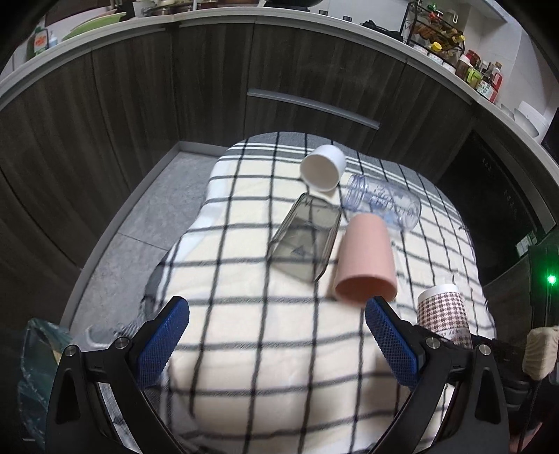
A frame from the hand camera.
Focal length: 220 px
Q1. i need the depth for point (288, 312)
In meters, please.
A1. It's 0.229 m away.

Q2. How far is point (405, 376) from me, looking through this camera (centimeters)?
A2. Point (405, 376) sits about 6.0 cm away.

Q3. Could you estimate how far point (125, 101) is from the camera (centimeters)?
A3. Point (125, 101) sits about 52.3 cm away.

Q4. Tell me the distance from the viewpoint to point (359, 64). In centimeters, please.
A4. About 56.8 cm.

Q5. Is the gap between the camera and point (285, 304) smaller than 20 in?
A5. Yes.

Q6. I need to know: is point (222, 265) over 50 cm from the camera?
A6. No.

